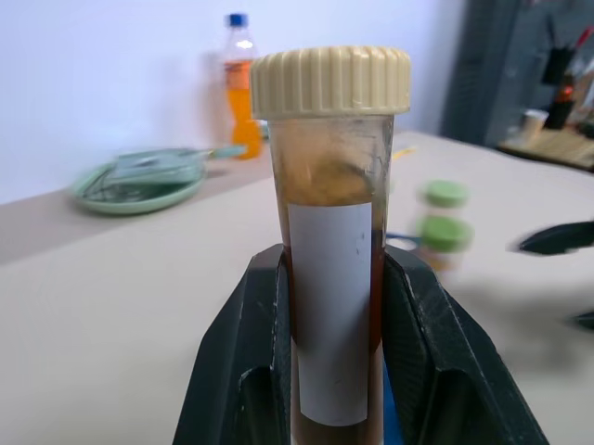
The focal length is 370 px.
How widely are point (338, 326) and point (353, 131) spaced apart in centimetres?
4.2

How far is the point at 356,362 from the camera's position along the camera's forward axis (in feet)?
0.280

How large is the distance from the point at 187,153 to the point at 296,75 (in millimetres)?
545

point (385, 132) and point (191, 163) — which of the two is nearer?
point (385, 132)

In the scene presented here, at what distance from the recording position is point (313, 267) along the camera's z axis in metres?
0.079

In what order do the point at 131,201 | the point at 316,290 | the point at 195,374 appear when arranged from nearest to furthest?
the point at 195,374, the point at 316,290, the point at 131,201

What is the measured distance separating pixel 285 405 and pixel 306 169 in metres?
0.044

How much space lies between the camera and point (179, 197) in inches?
21.06

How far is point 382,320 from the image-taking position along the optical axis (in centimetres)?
8.6

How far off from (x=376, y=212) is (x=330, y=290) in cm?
1.9

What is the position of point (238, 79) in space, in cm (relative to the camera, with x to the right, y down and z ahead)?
(-9.9, -24.6, 62.8)

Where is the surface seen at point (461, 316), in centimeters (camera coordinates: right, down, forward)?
(3.0, 1.7, 6.6)

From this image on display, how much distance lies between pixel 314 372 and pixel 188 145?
2.205 ft

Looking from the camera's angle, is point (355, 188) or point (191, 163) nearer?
point (355, 188)

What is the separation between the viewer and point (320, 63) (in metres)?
0.065

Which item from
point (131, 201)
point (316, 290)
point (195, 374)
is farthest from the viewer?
point (131, 201)

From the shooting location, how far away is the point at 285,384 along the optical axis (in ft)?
0.216

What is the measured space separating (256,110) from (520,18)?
4.015 ft

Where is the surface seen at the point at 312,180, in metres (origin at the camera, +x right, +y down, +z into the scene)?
(0.003, -0.009, 0.074)

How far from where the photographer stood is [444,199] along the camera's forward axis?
298mm

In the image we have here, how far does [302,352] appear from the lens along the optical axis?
0.088m

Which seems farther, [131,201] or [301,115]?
[131,201]

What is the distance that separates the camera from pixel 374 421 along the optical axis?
95 millimetres
